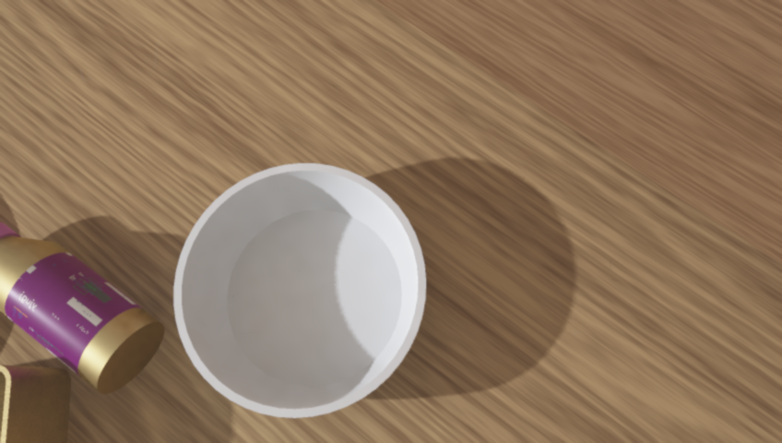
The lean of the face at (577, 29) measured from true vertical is 0°.
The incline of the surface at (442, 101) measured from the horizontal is 0°.
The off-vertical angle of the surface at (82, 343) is 79°.
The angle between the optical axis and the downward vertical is 15°.
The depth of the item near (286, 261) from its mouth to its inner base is 0.044 m.
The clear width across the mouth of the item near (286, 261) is 0.134 m.
